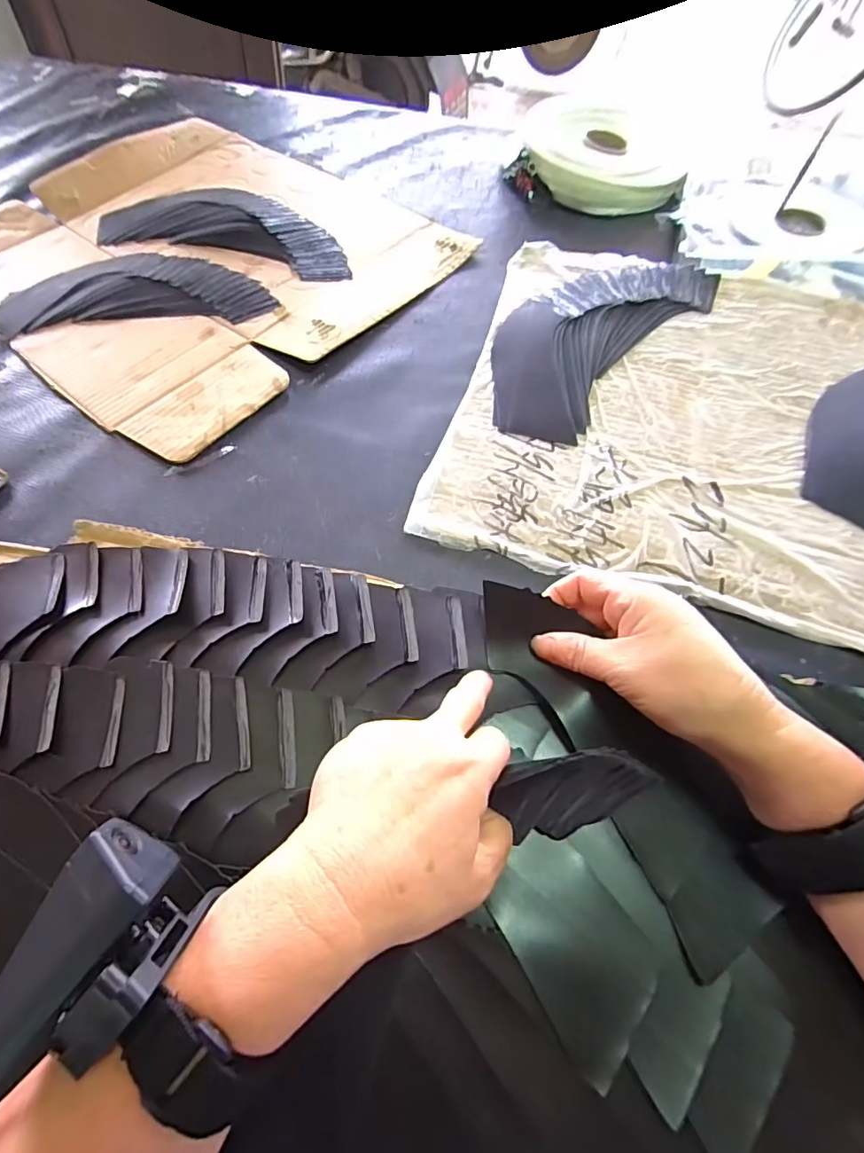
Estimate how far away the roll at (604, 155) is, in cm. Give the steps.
Endpoints: (527, 155), (688, 155)
Actual size ~ 17.9 cm
Size in the image = 688 - 527 = 161 px
Focal length ~ 510 px
Depth = focal length * actual size / size in the image = 510 * 17.9 / 161 = 56.7 cm
